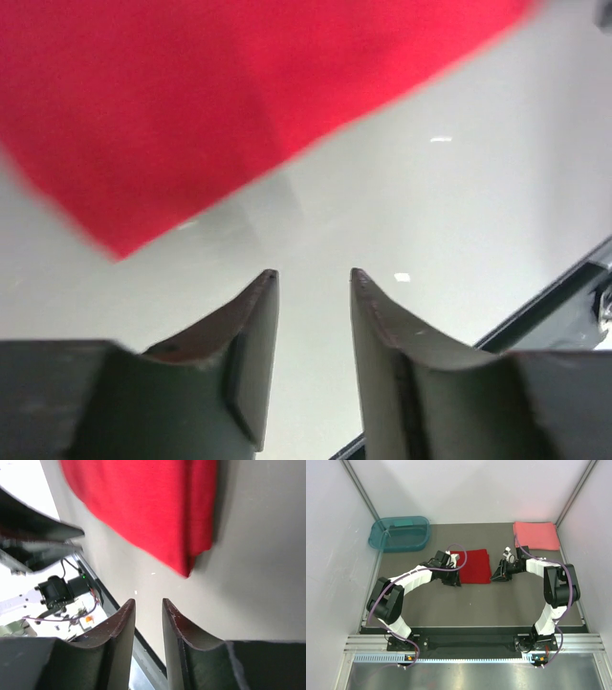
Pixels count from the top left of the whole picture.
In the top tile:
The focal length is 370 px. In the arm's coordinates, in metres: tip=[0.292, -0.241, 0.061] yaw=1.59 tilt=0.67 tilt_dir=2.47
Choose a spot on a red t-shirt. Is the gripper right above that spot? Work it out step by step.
Red t-shirt: pixel (192, 86)
Where the gripper would land: (270, 236)
Error right in the picture ≈ -0.031 m
Error up in the picture ≈ 0.073 m
Picture right, in the arm's axes = (cos(yaw), sin(yaw)) = (cos(1.59), sin(1.59)) = (-0.019, 1.000)
Picture up, in the arm's axes = (-sin(yaw), cos(yaw)) = (-1.000, -0.019)
Move = error right * picture right + error up * picture up = -0.031 * (-0.019, 1.000) + 0.073 * (-1.000, -0.019) = (-0.072, -0.032) m
New position = tip + move = (0.292, -0.241) + (-0.072, -0.032) = (0.220, -0.273) m
Length of the move = sqrt((-0.072)^2 + (-0.032)^2) = 0.079 m
Lined up (within 0.02 m)? 0.079 >= 0.02, so no
